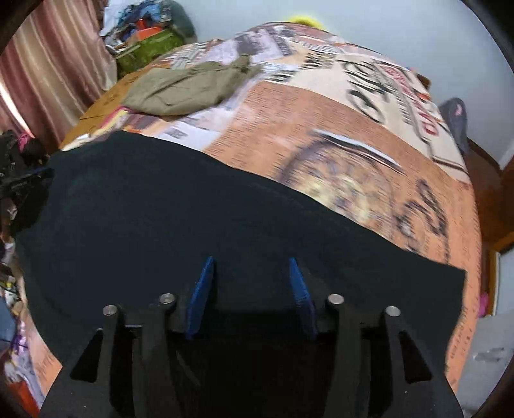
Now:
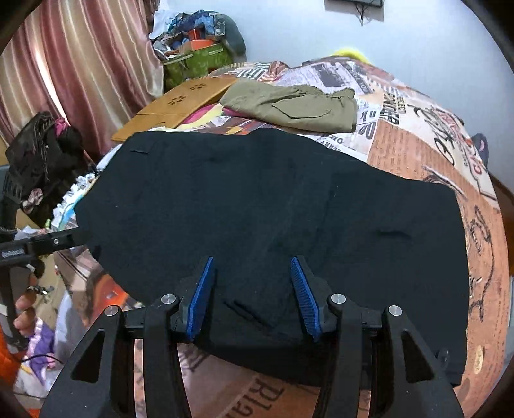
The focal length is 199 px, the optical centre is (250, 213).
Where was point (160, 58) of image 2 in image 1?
[112, 53]
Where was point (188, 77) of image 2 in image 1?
[137, 68]
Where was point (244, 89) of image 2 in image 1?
[146, 82]
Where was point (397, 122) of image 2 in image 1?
[286, 79]
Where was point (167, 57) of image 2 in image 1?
[117, 51]
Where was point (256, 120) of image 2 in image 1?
[145, 114]
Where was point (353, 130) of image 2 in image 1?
[217, 104]
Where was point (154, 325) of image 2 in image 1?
on the gripper
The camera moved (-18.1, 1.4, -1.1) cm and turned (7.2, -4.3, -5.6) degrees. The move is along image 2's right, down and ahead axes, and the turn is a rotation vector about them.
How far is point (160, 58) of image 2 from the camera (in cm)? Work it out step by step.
Same point in image 1: (112, 53)
Lens distortion: too large to triangulate
Depth ≈ 117.9 cm
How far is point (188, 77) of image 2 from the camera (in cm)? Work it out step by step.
Same point in image 1: (137, 68)
Lens distortion: too large to triangulate
Depth ≈ 128.1 cm
